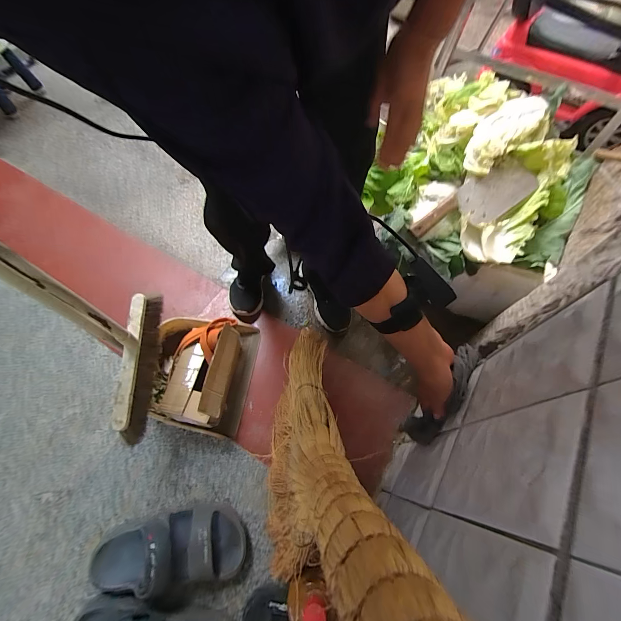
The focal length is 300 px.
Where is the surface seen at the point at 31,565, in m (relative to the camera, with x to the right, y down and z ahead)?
(-0.508, 0.463, 0.540)

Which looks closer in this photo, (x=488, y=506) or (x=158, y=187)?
(x=488, y=506)

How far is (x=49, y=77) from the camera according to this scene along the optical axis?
1.352 metres

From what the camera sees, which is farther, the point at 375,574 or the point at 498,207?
the point at 498,207

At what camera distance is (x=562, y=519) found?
165mm

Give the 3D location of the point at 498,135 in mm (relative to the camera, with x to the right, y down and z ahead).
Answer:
(370, -344, 583)

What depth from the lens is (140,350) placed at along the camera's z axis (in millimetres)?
535

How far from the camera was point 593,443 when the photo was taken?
0.171 metres

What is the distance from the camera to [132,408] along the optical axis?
20.09 inches

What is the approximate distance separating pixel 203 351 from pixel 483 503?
1.836 feet

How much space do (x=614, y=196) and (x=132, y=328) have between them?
0.929 metres

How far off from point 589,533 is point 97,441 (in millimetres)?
795

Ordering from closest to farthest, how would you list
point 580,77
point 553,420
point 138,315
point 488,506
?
point 553,420
point 488,506
point 138,315
point 580,77

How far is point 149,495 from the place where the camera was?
59.4 centimetres

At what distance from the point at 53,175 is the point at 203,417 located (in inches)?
45.81

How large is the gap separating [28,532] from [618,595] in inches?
33.60

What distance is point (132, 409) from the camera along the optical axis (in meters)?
0.509

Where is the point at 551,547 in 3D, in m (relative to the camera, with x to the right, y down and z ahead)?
(0.132, 0.130, 0.163)

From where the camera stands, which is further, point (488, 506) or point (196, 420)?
point (196, 420)

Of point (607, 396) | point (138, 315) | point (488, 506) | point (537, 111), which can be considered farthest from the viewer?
point (537, 111)

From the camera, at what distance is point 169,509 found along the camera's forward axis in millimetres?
576

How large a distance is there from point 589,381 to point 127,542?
720 mm

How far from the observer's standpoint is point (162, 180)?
3.541 ft
